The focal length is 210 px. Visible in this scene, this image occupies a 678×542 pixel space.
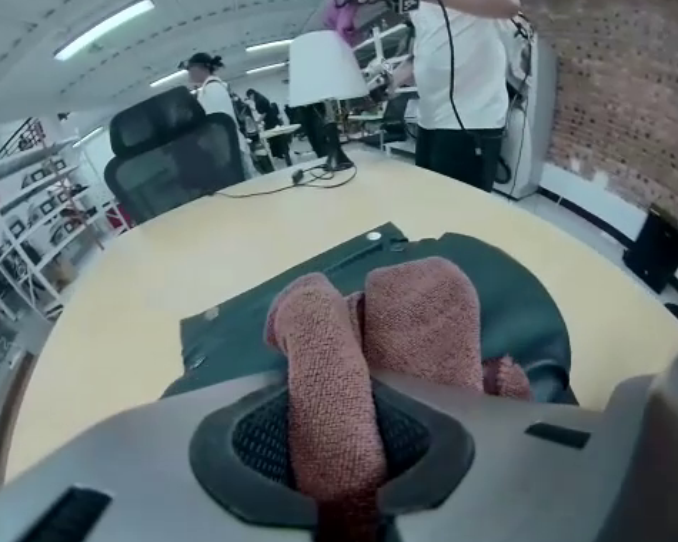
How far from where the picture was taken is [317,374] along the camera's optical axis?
83 millimetres

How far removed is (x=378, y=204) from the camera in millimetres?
404

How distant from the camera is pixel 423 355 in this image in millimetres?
107

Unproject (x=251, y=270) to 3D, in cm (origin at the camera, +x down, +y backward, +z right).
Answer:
(-0.1, -30.1, -12.7)

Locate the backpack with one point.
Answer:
(515, 308)

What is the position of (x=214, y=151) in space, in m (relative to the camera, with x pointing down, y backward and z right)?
(-0.436, -0.651, -0.450)

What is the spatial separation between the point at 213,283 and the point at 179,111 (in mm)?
715

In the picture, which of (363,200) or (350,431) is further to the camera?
(363,200)

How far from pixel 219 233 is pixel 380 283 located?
40.7 centimetres

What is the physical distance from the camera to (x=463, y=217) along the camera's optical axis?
1.098ft

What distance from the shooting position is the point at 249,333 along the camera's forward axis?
0.645 feet

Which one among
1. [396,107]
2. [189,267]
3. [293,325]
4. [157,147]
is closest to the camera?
[293,325]

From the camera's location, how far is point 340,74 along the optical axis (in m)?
0.41

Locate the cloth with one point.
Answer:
(358, 343)

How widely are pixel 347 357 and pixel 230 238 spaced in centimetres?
37.9

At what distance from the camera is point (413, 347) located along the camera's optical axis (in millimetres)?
110

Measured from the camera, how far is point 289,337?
0.309 feet

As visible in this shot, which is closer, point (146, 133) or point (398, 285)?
point (398, 285)

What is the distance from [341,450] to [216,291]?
0.27 m
